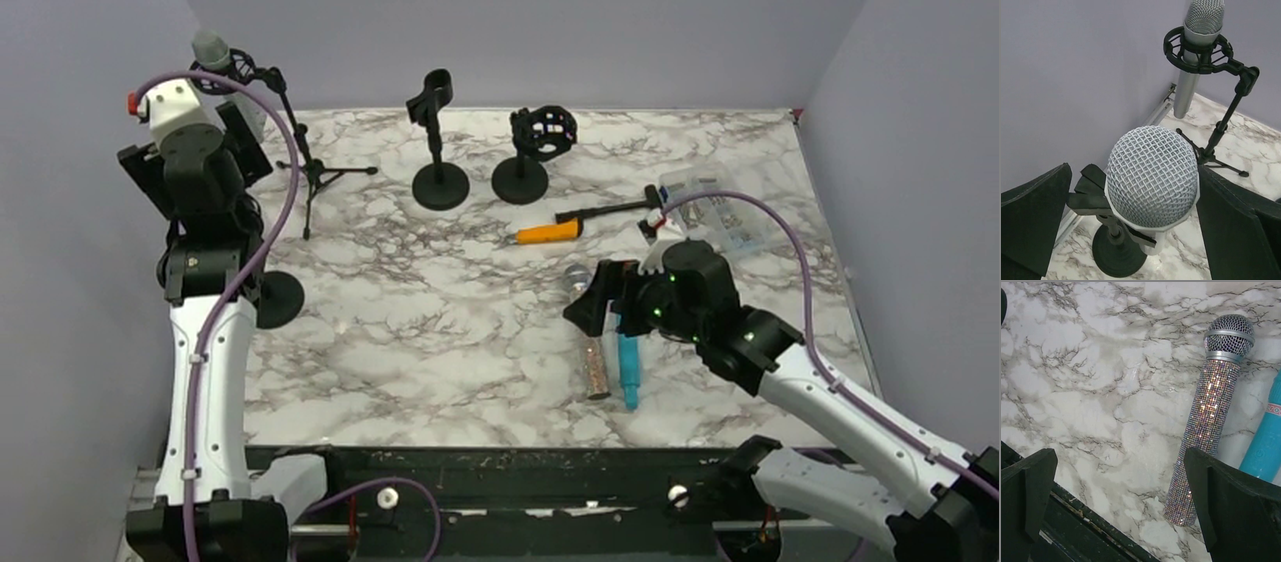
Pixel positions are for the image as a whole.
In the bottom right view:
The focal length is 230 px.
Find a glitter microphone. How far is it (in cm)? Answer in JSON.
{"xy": [1210, 422], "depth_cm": 23.7}
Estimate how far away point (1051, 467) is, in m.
0.139
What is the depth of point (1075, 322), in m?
0.392
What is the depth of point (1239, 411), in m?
0.261
